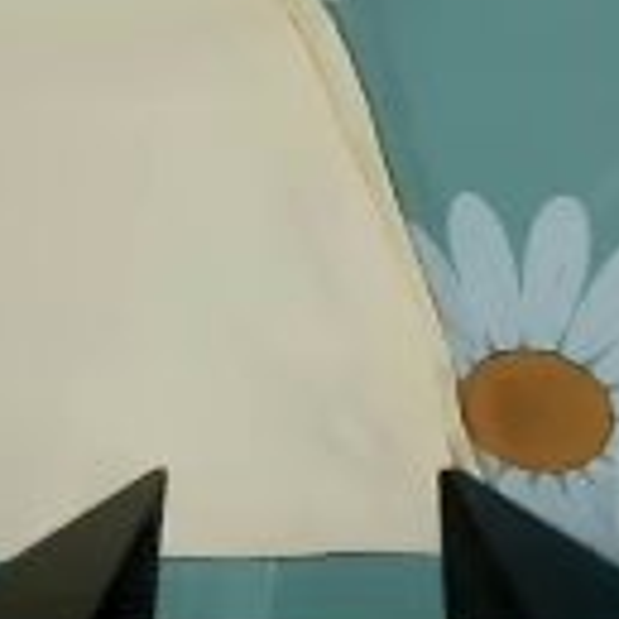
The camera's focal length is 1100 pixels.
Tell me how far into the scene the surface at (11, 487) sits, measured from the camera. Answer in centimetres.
Roughly 36.4 cm from the viewpoint.
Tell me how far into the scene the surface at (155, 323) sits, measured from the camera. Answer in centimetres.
Approximately 31.3 cm.
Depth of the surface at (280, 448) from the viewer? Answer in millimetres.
The depth is 326 mm.
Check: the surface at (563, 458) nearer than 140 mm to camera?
No
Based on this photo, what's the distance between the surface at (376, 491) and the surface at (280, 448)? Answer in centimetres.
~3.1 cm
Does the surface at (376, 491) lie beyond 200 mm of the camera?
Yes
